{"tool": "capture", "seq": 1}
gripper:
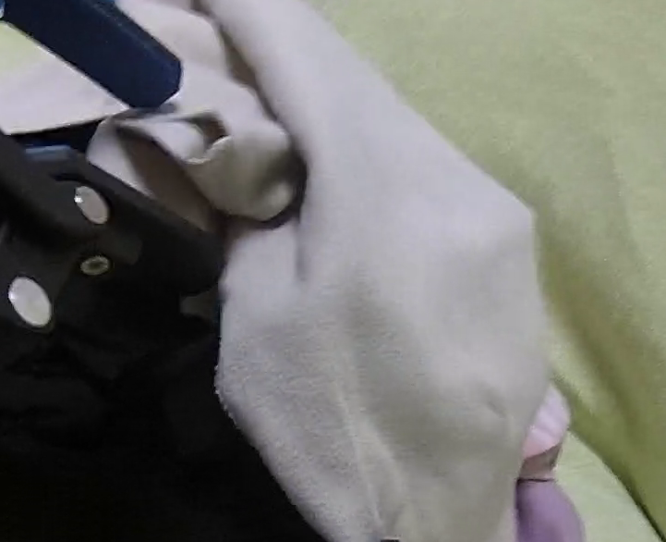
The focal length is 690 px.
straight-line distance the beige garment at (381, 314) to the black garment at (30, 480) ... 10cm
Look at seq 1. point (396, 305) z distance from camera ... 16cm
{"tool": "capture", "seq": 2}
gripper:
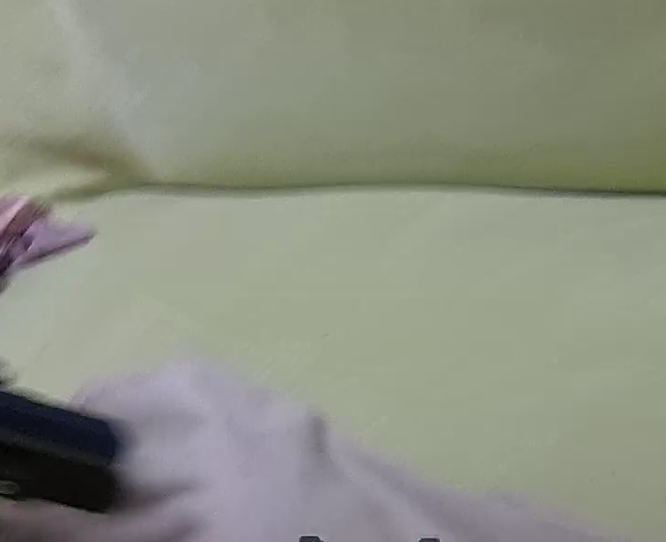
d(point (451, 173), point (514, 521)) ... 40cm
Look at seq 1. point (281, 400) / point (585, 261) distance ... 47cm
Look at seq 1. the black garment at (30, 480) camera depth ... 16cm
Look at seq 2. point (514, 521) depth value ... 20cm
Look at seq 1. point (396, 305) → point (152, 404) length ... 7cm
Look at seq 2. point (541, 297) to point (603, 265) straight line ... 5cm
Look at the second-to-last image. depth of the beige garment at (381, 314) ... 16cm
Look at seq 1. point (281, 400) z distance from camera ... 15cm
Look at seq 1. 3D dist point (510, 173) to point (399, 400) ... 53cm
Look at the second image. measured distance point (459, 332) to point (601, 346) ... 7cm
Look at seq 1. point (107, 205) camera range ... 13cm
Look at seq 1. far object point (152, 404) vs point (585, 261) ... Point (585, 261)
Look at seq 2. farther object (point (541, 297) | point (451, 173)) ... Point (451, 173)
